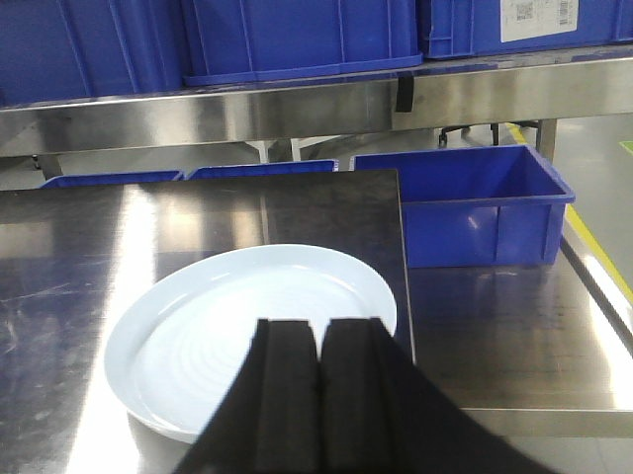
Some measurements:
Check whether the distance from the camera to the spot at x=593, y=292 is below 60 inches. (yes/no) Yes
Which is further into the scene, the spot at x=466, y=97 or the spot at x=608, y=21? The spot at x=608, y=21
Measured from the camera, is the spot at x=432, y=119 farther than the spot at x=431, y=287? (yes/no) No
